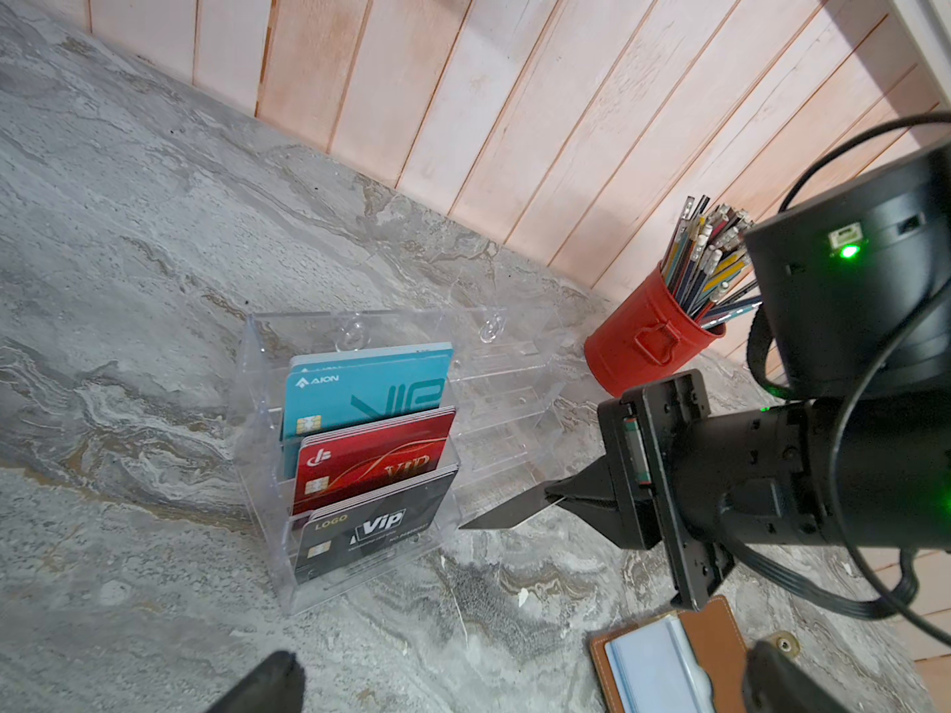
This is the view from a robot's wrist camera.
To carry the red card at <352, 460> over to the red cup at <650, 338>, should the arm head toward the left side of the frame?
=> no
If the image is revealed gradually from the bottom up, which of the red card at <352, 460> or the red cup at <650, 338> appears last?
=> the red cup
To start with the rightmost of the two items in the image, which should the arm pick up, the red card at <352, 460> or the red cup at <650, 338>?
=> the red cup
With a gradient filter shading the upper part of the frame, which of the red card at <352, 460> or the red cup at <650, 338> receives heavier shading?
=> the red cup
